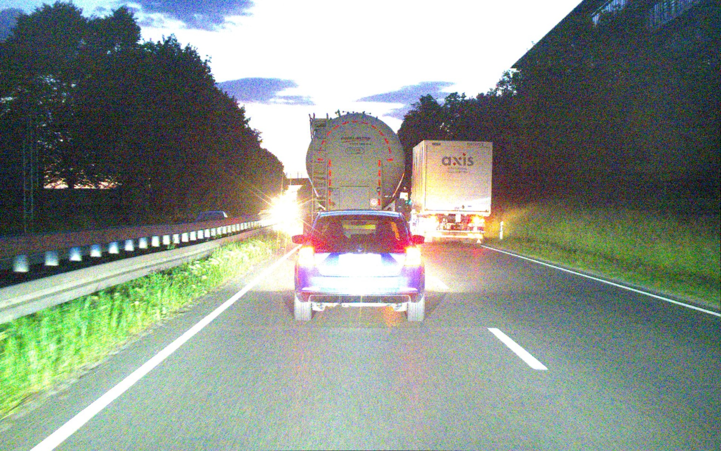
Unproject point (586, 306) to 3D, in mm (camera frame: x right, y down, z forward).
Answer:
(3500, 1309, 19732)

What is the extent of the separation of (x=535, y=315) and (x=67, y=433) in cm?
1064

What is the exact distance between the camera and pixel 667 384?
11176 millimetres

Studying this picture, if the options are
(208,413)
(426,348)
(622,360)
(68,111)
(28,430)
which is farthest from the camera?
(68,111)

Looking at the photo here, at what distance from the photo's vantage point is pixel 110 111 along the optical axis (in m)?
76.3

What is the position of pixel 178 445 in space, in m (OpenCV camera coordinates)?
(-1.13, 1.40, 8.05)

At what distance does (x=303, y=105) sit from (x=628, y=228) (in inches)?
548

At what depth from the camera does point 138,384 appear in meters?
10.7

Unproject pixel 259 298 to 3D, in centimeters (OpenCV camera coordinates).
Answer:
(-157, 124, 2052)

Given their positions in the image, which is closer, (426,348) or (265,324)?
(426,348)

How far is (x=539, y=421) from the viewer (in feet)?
29.9

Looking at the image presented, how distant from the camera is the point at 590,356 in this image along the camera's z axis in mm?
13285

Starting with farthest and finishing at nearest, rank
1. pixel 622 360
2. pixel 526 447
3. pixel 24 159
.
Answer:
1. pixel 24 159
2. pixel 622 360
3. pixel 526 447

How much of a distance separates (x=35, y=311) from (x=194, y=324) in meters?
4.30

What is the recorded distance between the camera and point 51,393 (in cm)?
1005

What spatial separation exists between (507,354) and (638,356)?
136 cm

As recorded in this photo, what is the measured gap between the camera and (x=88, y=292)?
14322 mm

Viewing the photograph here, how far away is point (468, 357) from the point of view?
1296 cm

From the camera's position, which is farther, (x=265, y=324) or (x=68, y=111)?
(x=68, y=111)

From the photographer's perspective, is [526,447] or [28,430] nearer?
[526,447]

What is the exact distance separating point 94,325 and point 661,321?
26.6 ft

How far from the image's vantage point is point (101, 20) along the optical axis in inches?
3078

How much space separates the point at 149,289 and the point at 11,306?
7.23m
